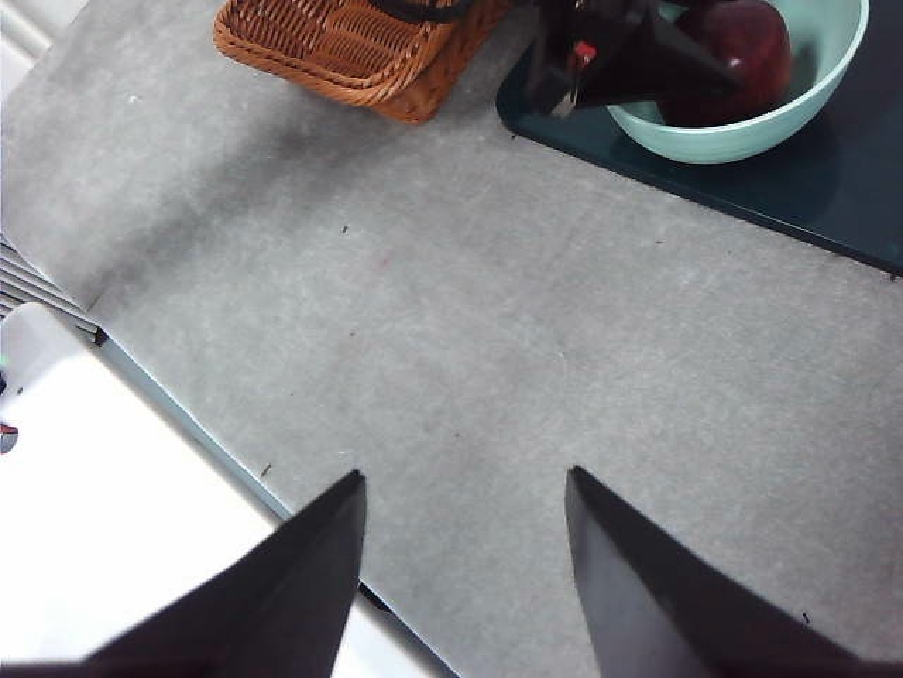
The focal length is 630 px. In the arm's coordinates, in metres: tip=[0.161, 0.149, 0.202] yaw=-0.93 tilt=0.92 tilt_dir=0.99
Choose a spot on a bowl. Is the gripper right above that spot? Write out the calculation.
Bowl: at (762, 134)
Spot straight below the gripper: (634, 588)
Offset right in the picture ~ 0.085 m
Offset up in the picture ~ 0.180 m
Picture right, in the arm's axes = (cos(yaw), sin(yaw)) = (cos(-0.93), sin(-0.93)) = (0.598, -0.802)
Picture up, in the arm's axes = (-sin(yaw), cos(yaw)) = (0.802, 0.598)
Move = offset right * picture right + offset up * picture up = 0.085 * (0.598, -0.802) + 0.180 * (0.802, 0.598) = (0.195, 0.039) m
New position = tip + move = (0.161, 0.149) + (0.195, 0.039) = (0.356, 0.188) m
Length of the move = sqrt(0.195**2 + 0.039**2) = 0.199 m
Lined up (within 0.02 m)? 0.199 >= 0.02, so no
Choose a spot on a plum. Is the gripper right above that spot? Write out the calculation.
Plum: at (734, 57)
Spot straight below the gripper: (634, 588)
Offset right in the picture ~ 0.080 m
Offset up in the picture ~ 0.210 m
Picture right, in the arm's axes = (cos(yaw), sin(yaw)) = (cos(-0.93), sin(-0.93)) = (0.598, -0.802)
Picture up, in the arm's axes = (-sin(yaw), cos(yaw)) = (0.802, 0.598)
Move = offset right * picture right + offset up * picture up = 0.080 * (0.598, -0.802) + 0.210 * (0.802, 0.598) = (0.216, 0.061) m
New position = tip + move = (0.161, 0.149) + (0.216, 0.061) = (0.377, 0.210) m
Length of the move = sqrt(0.216**2 + 0.061**2) = 0.224 m
Lined up (within 0.02 m)? 0.224 >= 0.02, so no
